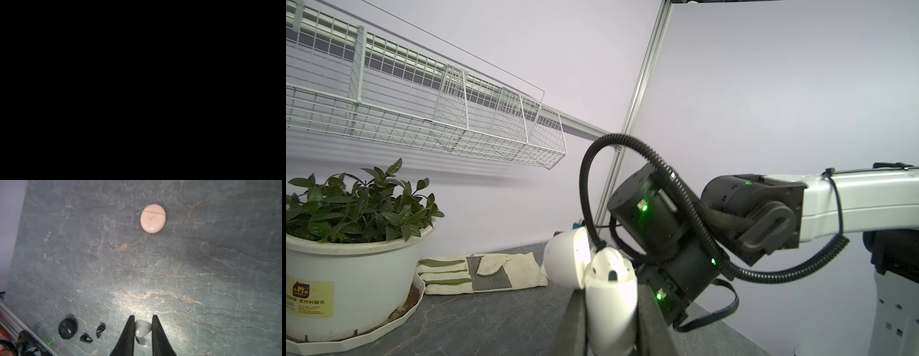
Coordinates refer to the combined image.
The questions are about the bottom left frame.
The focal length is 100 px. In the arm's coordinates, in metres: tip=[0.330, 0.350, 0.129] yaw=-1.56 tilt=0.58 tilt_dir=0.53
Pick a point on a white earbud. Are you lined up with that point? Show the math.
White earbud: pixel (142, 328)
Spot straight below the gripper: (141, 320)
Gap right in the image ≈ 0.005 m
Gap up in the image ≈ 0.002 m
Image right, in the arm's axes = (cos(yaw), sin(yaw)) = (cos(-1.56), sin(-1.56)) = (0.011, -1.000)
Image up, in the arm's axes = (-sin(yaw), cos(yaw)) = (1.000, 0.011)
Move = gap right · image right + gap up · image up = 0.005 · (0.011, -1.000) + 0.002 · (1.000, 0.011) = (0.002, -0.005) m
New position = tip + move = (0.330, 0.350) + (0.002, -0.005) = (0.332, 0.345) m
Length of the move = √(0.002² + (-0.005)²) = 0.005 m
Lined up (within 0.02 m)? 0.005 < 0.02, so yes
